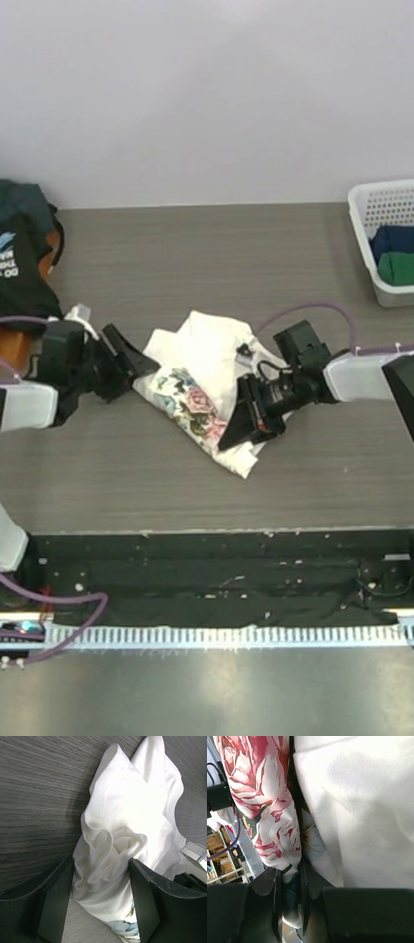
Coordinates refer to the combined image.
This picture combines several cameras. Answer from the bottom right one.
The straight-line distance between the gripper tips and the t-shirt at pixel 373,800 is 9.2 centimetres.
